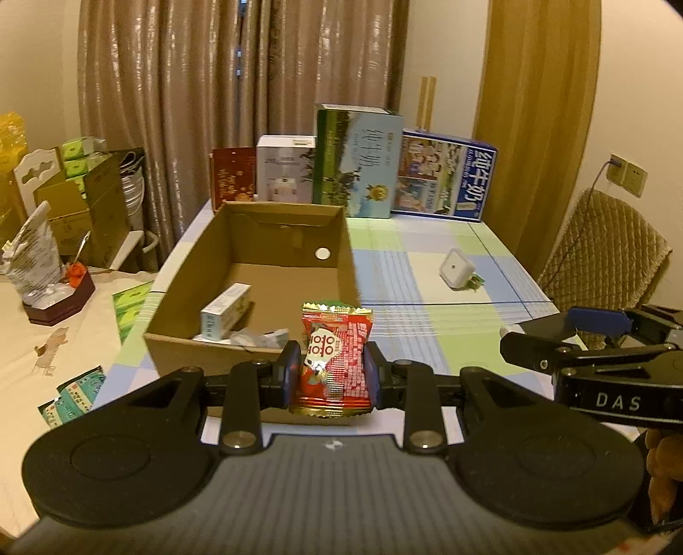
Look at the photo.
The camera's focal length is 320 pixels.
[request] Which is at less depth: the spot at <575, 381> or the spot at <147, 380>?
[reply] The spot at <575, 381>
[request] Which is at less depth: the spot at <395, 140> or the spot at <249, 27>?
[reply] The spot at <395, 140>
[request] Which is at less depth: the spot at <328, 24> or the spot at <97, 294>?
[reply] The spot at <97, 294>
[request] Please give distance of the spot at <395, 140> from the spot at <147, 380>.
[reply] 70.3 centimetres
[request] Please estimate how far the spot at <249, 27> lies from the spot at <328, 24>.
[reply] 38.8 centimetres
